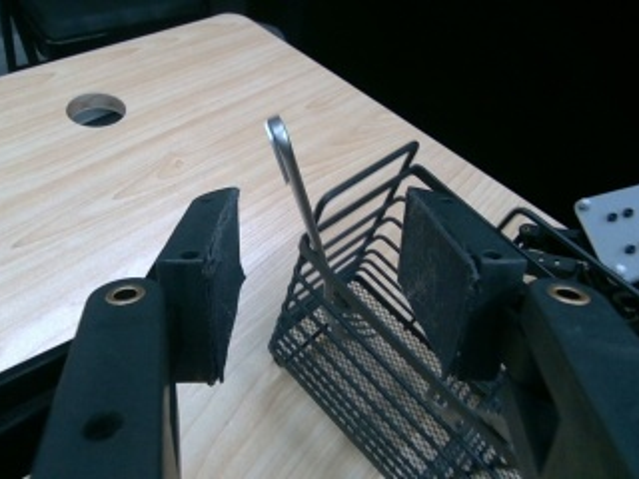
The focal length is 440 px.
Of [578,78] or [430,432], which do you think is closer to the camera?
[430,432]

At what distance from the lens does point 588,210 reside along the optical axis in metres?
0.246

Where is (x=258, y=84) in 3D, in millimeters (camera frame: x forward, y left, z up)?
(458, 65, 165)

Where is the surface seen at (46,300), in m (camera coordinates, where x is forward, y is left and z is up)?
(0.262, 0.172, -0.038)

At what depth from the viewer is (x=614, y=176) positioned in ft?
3.098

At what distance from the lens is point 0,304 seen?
10.00 inches

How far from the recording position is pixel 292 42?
1.464 meters

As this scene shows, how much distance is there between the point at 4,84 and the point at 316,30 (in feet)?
3.777

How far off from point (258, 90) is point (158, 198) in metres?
0.182

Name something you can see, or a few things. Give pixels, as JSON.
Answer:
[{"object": "handle", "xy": [290, 176]}]

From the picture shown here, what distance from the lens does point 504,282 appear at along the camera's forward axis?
0.261 ft

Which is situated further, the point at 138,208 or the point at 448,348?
the point at 138,208

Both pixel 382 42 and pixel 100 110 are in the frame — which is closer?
pixel 100 110

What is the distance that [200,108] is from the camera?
0.412 meters

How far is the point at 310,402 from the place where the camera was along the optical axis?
0.264 metres

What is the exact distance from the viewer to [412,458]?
0.251 metres

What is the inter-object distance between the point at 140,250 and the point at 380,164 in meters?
0.195

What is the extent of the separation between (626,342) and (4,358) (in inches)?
11.31
